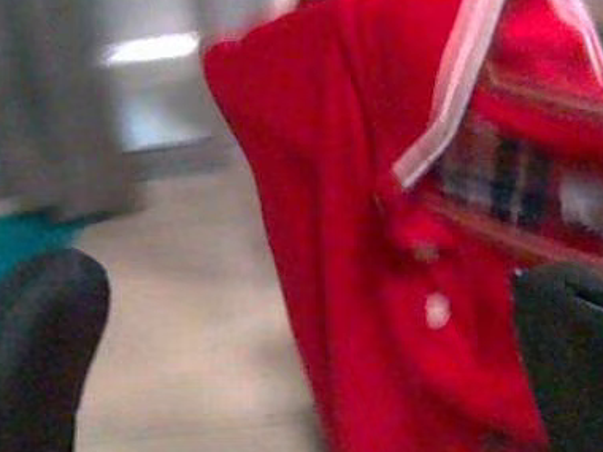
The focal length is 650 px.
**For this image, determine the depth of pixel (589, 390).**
From where the picture was taken, pixel (589, 390) is about 0.08 m away.

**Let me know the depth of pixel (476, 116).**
Seen from the camera, pixel (476, 116) lies at a depth of 0.34 m.

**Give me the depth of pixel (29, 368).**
The camera sees pixel (29, 368) at a depth of 0.07 m.

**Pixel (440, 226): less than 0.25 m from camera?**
no

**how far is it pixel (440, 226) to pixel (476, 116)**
The straight-line distance between pixel (440, 226) and pixel (476, 116) is 0.07 m.

